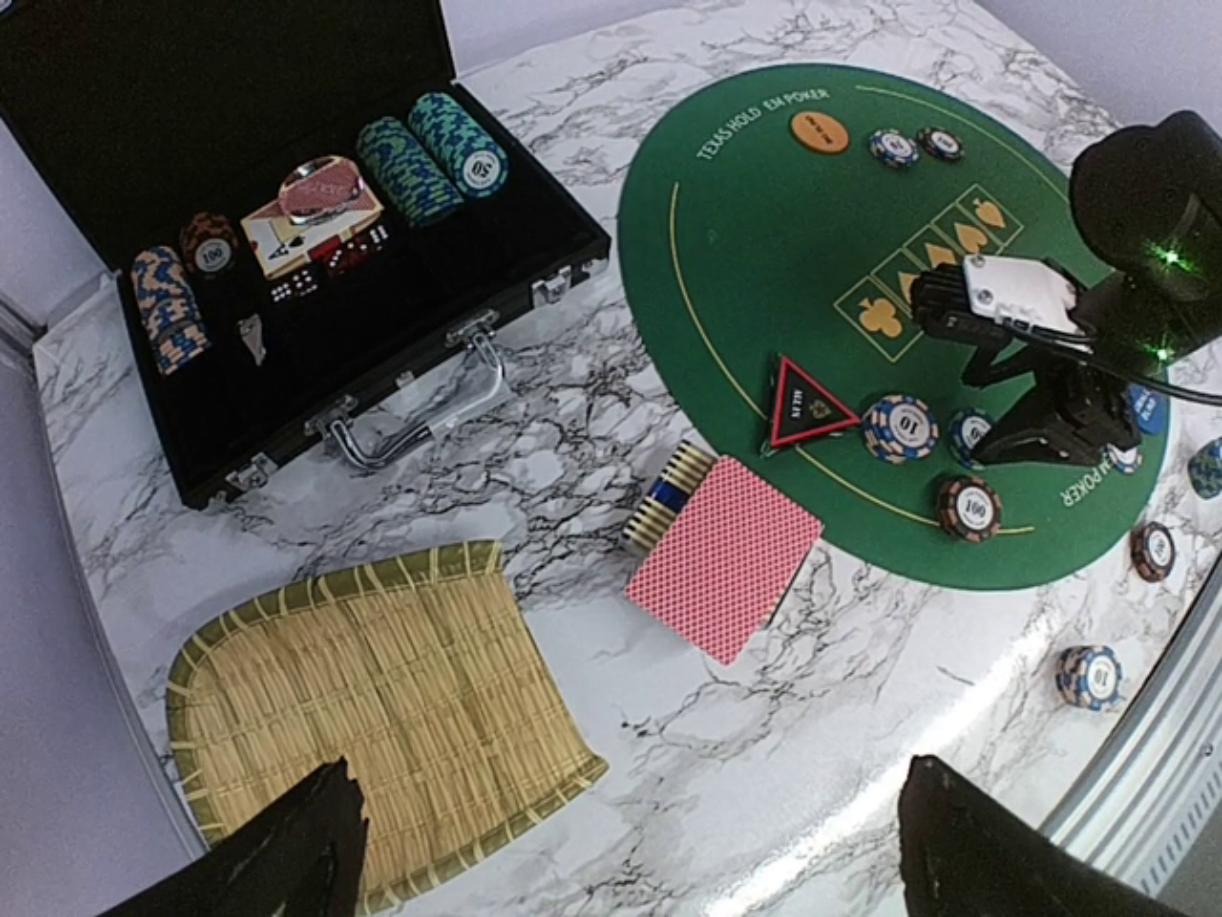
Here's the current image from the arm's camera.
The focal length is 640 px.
Which border of the image, left or right, is farther from the dark red-edged triangle?
left

Where, right or left, would the dark red-edged triangle be in a top-bottom flipped copy of the picture?
right

